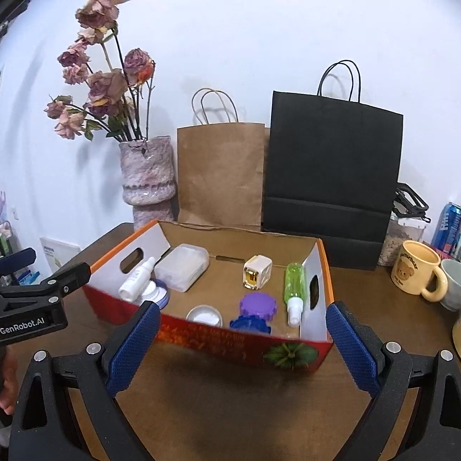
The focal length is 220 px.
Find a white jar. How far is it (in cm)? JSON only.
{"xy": [204, 316], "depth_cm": 27.0}
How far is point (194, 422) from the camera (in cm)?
15.6
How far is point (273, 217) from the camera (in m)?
0.41
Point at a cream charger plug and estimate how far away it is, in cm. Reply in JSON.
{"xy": [256, 271], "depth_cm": 33.3}
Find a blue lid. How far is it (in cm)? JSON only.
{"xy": [250, 325], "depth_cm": 25.5}
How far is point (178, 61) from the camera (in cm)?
38.1
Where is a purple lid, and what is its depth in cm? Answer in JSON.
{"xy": [258, 305], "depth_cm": 29.3}
